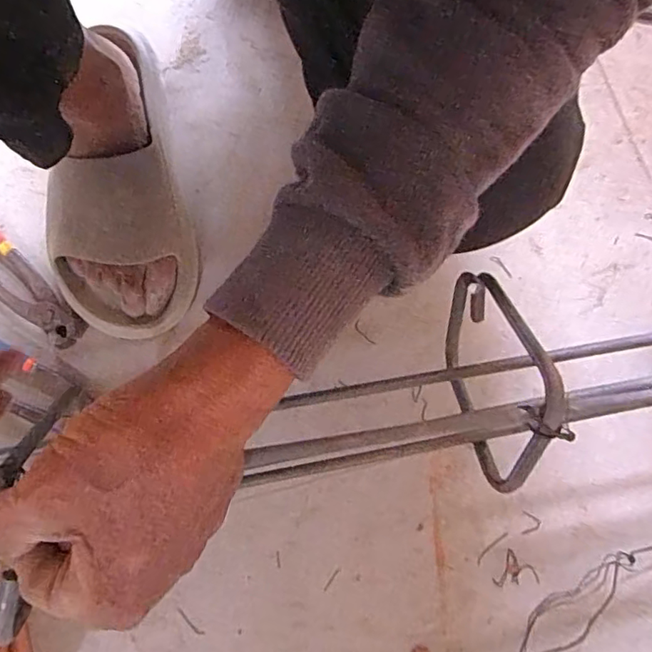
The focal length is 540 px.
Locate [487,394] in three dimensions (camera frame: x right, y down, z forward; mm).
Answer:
(123, 52, 453)

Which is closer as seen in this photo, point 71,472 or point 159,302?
point 71,472

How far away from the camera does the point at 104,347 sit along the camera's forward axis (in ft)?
1.423

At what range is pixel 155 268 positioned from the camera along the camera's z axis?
0.413 meters

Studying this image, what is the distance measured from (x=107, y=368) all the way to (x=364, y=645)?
0.288 metres

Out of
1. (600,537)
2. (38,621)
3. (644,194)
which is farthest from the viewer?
(644,194)

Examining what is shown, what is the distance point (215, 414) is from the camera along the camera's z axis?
0.591 feet

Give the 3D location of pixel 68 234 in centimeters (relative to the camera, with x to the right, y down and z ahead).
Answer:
(-20.2, -7.2, 39.4)

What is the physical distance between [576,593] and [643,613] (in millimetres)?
56

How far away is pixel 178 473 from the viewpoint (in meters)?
0.176

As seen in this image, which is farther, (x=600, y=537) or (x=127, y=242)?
(x=600, y=537)

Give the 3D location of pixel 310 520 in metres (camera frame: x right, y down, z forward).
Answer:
(-0.016, 0.148, 0.428)

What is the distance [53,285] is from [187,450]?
0.316 meters

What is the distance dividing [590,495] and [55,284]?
456 mm

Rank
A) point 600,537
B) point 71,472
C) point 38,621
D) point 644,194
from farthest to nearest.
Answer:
point 644,194
point 600,537
point 38,621
point 71,472

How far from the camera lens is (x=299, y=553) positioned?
42.5 cm

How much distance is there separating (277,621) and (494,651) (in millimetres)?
160

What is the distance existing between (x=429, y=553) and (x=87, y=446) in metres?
0.332

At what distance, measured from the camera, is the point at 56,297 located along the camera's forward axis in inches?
16.72

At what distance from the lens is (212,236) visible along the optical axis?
1.524ft

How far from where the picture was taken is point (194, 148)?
0.464 metres

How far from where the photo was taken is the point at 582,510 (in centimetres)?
45.1
